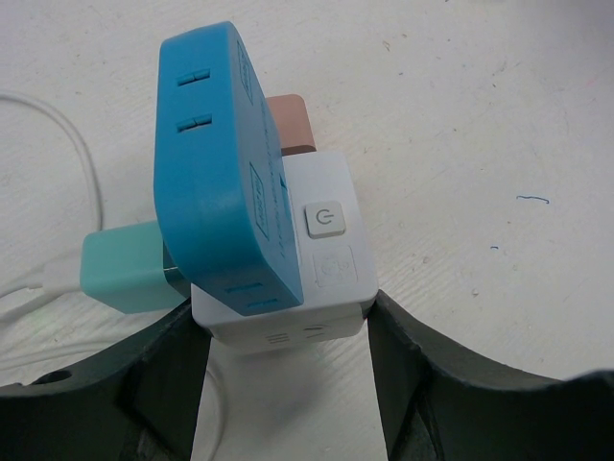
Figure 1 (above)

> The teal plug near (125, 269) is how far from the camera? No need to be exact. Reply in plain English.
Somewhere near 0.14 meters.
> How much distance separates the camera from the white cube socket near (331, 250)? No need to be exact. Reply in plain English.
Maybe 0.12 meters.
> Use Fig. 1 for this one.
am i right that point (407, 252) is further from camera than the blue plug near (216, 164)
yes
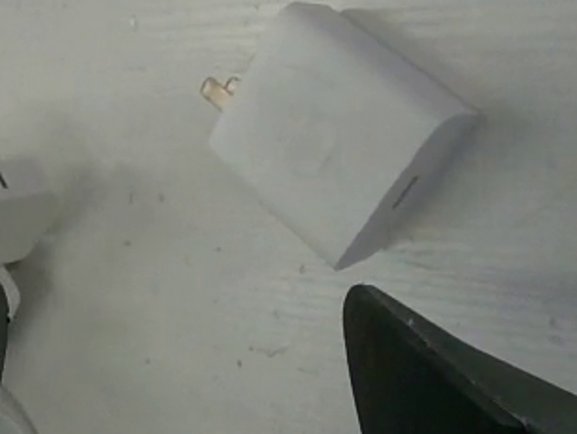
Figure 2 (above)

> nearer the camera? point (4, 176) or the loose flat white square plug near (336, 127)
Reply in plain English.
The loose flat white square plug near (336, 127) is nearer.
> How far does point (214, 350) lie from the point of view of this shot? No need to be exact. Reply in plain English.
It's roughly 0.28 meters from the lens.
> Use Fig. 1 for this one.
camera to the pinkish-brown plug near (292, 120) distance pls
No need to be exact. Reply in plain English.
0.16 meters, roughly.
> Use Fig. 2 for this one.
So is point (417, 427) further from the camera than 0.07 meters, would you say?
yes
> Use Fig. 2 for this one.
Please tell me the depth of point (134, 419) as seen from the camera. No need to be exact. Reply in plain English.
Roughly 0.30 meters.
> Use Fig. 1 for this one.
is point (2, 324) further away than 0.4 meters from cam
no
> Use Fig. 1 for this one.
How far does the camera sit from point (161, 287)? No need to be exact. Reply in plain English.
0.14 meters.
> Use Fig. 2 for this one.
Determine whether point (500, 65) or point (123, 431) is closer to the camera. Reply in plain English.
Point (500, 65) sits closer.
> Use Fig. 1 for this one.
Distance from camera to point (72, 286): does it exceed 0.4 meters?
no
